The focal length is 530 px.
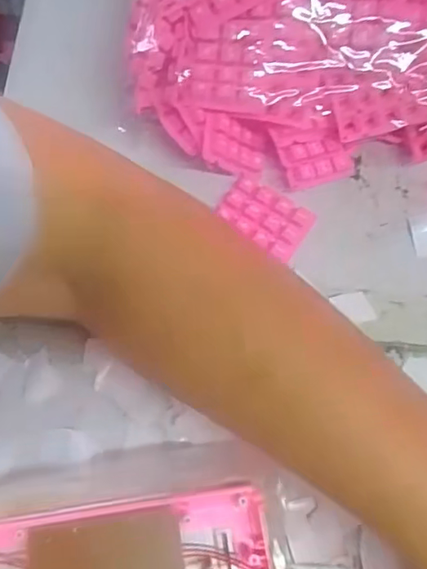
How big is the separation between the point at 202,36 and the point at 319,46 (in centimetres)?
7.3

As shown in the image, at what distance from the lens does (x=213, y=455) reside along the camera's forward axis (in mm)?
300

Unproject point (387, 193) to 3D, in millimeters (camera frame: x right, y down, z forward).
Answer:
(120, -64, 379)

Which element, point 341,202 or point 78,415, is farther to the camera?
point 341,202

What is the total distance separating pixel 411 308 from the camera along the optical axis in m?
0.350

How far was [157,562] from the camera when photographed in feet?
0.861

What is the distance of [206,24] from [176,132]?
0.225ft

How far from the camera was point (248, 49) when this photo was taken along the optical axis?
32.1cm

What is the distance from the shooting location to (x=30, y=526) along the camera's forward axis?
260 millimetres

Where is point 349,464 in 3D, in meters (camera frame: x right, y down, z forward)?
(0.049, 0.065, 0.205)

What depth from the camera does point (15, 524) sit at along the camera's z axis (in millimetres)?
259

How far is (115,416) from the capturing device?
1.046 ft

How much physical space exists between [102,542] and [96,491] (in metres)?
0.023

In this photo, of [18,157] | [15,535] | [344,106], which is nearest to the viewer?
[18,157]

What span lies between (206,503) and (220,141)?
0.206 m

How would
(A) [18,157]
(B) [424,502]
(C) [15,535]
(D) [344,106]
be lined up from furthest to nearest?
(D) [344,106] > (C) [15,535] > (B) [424,502] > (A) [18,157]

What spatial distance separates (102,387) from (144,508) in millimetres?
78

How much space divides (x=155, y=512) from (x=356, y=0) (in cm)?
31.1

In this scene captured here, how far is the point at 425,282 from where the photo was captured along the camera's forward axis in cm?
35.6

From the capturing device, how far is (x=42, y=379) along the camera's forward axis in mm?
320

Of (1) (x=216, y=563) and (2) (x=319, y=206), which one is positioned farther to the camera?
(2) (x=319, y=206)

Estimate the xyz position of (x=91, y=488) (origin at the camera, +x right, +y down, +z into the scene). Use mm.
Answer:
(-63, 103, 276)

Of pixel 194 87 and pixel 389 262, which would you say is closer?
pixel 194 87
